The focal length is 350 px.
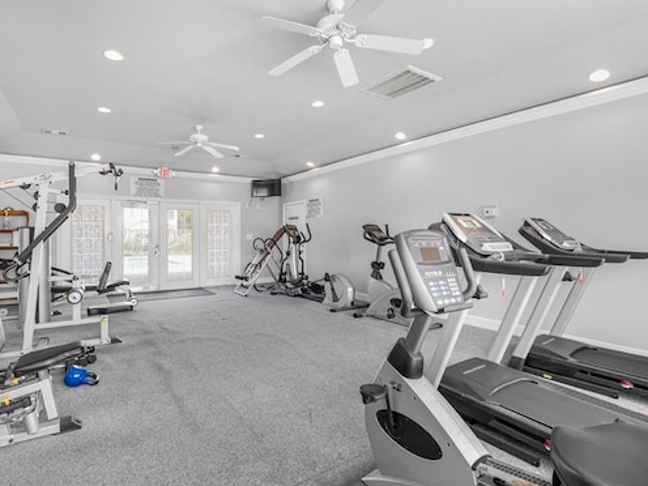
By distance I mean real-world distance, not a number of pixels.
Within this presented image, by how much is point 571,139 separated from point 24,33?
538cm

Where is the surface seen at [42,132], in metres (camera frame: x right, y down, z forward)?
(-4.48, -1.75, 5.13)

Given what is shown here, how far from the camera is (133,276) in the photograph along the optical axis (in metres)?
7.10

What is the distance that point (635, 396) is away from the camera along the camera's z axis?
9.99ft

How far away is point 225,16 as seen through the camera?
254 centimetres

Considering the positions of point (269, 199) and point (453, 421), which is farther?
point (269, 199)

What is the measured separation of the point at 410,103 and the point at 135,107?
3554mm

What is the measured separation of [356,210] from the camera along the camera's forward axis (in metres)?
6.87

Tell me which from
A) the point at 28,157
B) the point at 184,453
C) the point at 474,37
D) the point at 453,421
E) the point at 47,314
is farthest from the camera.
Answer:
the point at 28,157

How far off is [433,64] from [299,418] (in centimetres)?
339

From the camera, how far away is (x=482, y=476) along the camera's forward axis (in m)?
1.43

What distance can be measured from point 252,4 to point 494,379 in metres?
3.11

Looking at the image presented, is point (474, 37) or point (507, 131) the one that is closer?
point (474, 37)

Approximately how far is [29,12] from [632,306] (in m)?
5.83

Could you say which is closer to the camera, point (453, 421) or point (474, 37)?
point (453, 421)

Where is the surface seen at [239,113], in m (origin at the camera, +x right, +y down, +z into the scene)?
(-1.16, -1.77, 4.65)

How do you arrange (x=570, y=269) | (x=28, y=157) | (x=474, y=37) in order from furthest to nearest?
(x=28, y=157) → (x=570, y=269) → (x=474, y=37)

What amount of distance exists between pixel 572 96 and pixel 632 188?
116 centimetres

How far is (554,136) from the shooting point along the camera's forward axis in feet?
14.1

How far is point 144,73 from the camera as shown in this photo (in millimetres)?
3399

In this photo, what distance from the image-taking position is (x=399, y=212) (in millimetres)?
6010

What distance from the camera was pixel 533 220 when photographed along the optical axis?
3382 mm

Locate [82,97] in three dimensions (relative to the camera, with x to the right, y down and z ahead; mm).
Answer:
(-2896, -1745, 3908)
